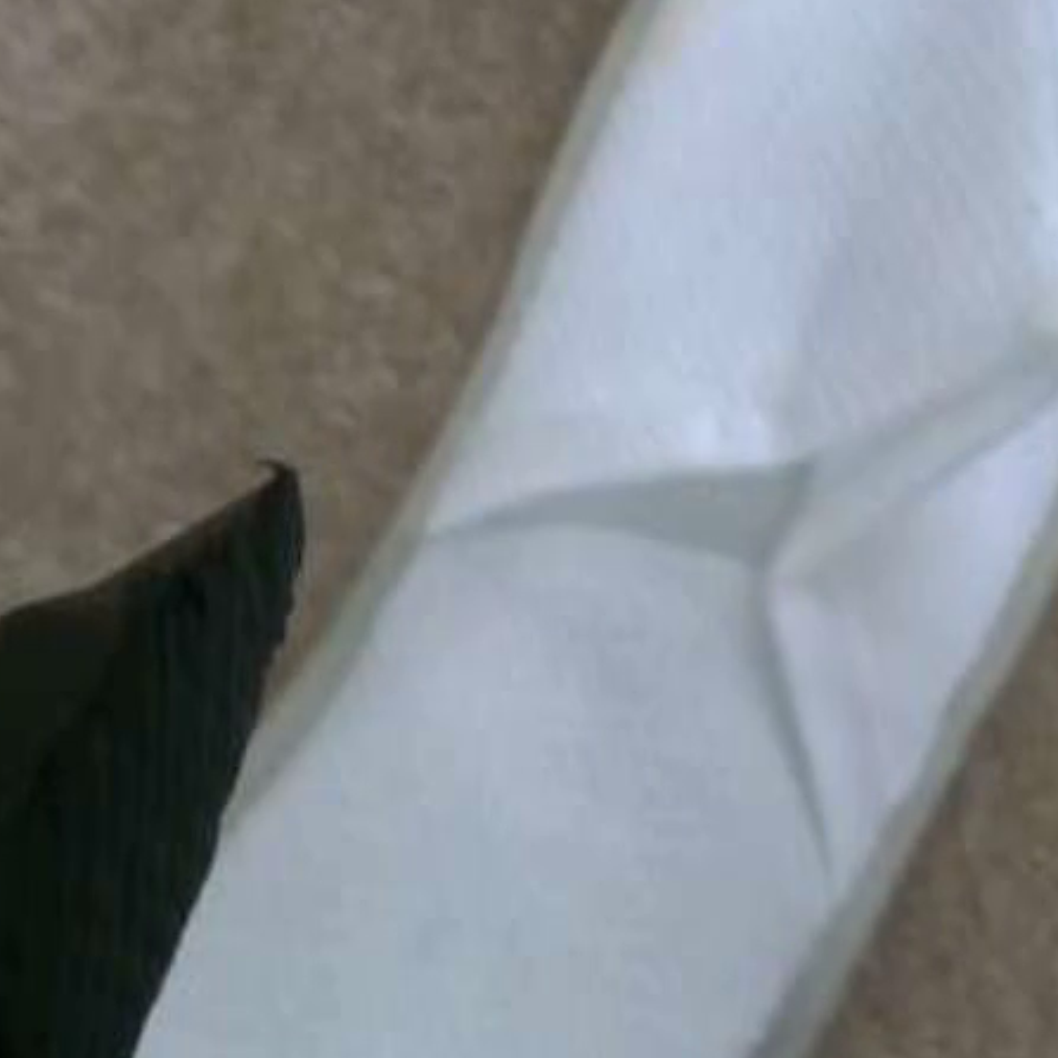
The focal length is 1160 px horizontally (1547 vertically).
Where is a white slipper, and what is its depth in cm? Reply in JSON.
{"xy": [590, 789], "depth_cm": 17.0}
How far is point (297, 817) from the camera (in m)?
0.163
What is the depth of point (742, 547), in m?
0.183
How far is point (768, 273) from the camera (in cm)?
19.3
